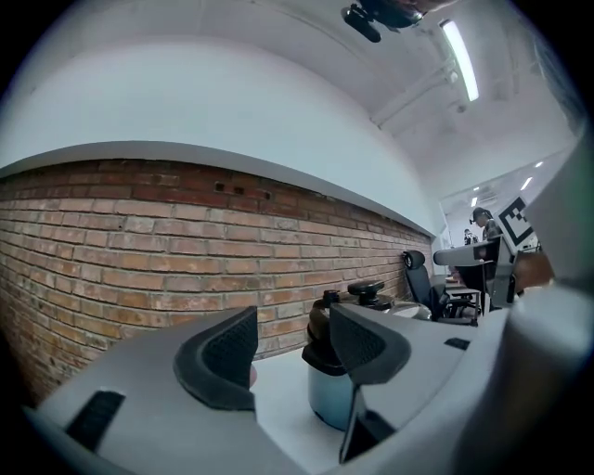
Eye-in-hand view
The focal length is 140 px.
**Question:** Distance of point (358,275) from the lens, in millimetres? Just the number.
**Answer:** 727

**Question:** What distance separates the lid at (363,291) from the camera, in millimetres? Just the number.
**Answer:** 231

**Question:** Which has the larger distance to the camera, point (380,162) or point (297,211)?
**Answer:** point (380,162)

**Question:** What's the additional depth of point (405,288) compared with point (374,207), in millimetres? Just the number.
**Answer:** 201

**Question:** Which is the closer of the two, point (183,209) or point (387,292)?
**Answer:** point (183,209)

